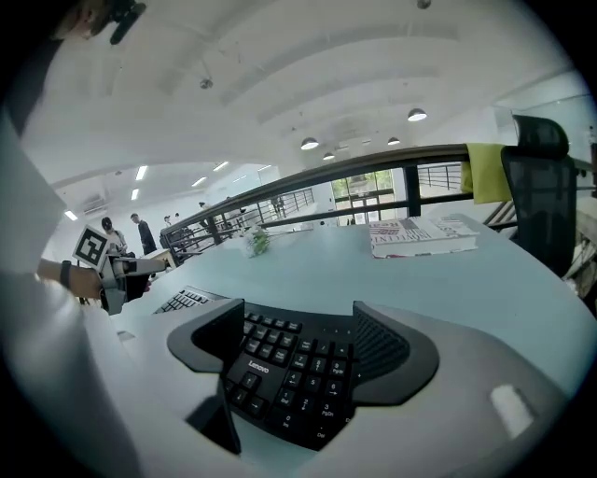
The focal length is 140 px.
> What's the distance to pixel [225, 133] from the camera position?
3.04 m
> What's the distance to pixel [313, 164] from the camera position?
6.69 m
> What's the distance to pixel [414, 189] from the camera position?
0.51 m
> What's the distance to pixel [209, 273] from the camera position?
0.44 m
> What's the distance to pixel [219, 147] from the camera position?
3.12 m
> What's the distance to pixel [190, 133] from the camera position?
2.29 m
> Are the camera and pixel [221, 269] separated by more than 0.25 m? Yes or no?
Yes
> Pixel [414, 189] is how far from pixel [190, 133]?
3.97 m
